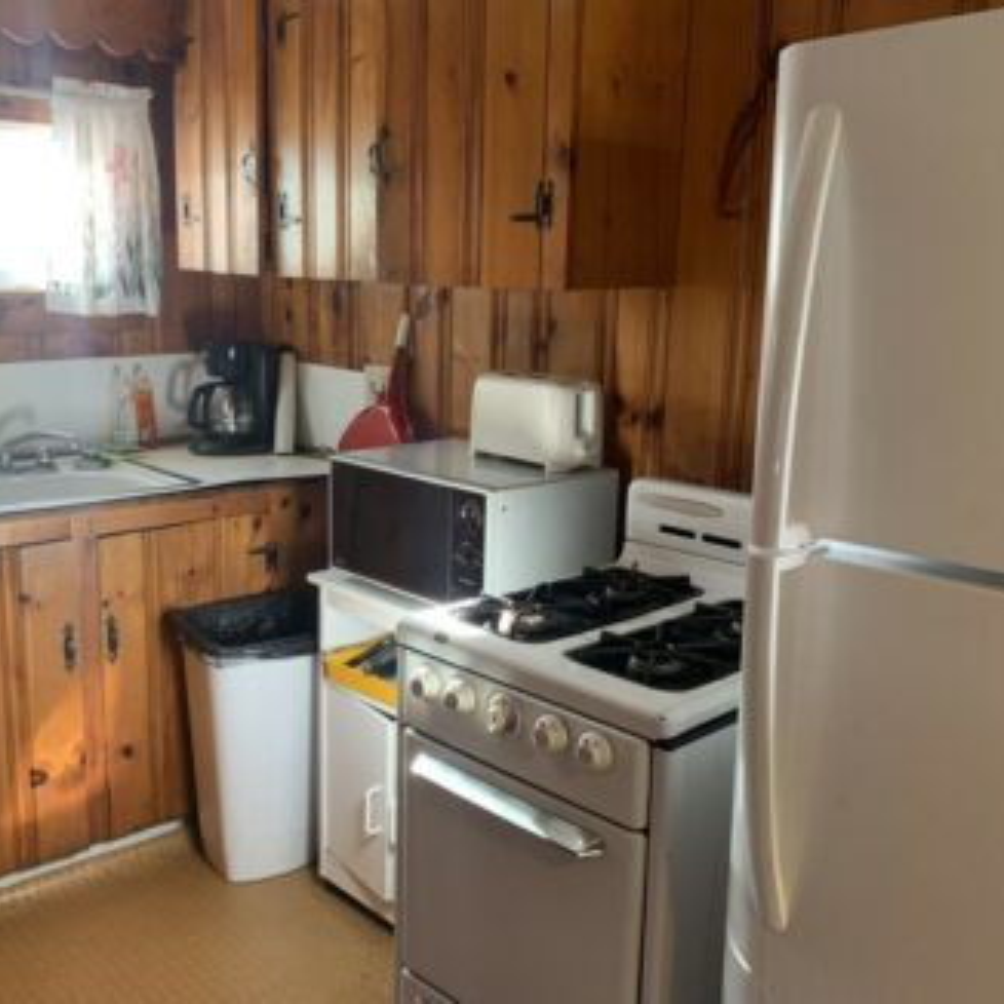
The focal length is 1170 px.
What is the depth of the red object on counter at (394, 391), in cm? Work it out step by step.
Edge pixels: (409, 313), (341, 452)
True span ≈ 38.6 cm
Apparent span = √((409 - 341)² + (452 - 313)²) = 155 px
Depth = focal length × true span / apparent span = 1170 × 38.6 / 155 = 291.4 cm
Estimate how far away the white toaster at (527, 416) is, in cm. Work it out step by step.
Edge pixels: (469, 422), (603, 422)
True span ≈ 27.3 cm
Apparent span = 603 - 469 = 134 px
Depth = focal length × true span / apparent span = 1170 × 27.3 / 134 = 238.4 cm
